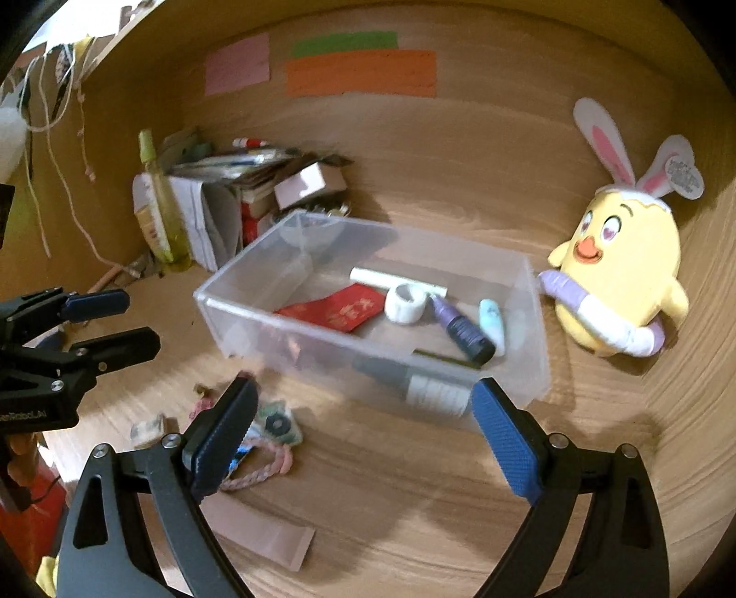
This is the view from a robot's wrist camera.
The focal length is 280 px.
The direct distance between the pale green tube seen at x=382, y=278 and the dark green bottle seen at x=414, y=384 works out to 155 mm.
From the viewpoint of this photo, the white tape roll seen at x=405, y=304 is 261 mm away.
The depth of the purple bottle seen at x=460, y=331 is 235 mm.
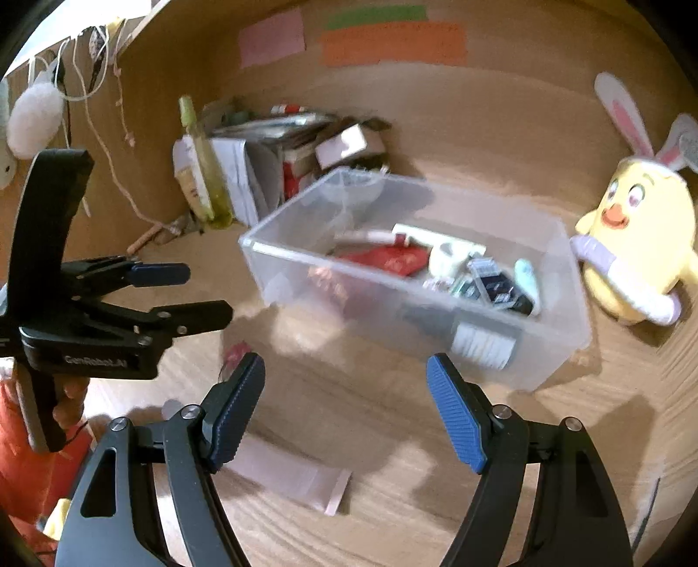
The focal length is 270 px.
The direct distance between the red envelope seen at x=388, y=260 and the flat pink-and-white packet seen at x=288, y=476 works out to 214 mm.
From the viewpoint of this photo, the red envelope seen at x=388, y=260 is 270 mm away.
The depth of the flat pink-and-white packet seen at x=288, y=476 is 137 mm.
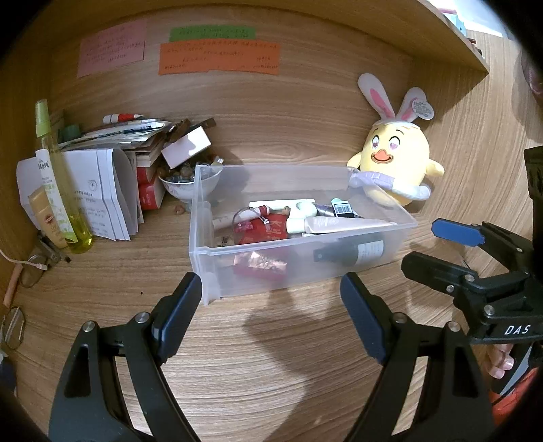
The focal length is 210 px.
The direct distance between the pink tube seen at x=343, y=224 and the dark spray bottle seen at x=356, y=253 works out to 52 mm.
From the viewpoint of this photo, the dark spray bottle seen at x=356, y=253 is 212 mm away.
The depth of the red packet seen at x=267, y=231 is 274 mm.
